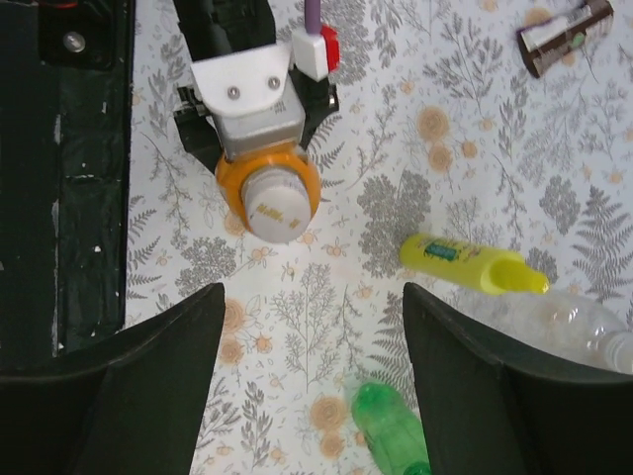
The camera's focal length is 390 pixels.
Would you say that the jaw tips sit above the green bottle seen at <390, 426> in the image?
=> yes
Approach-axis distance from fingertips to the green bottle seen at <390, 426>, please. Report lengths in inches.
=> 1.0in
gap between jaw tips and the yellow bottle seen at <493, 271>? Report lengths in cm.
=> 20.3cm
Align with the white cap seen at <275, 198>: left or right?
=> left
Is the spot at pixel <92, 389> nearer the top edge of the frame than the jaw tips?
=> no
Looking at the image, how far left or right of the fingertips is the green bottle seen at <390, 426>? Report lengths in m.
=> 0.074m to the right
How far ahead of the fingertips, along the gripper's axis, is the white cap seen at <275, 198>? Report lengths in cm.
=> 4.4cm
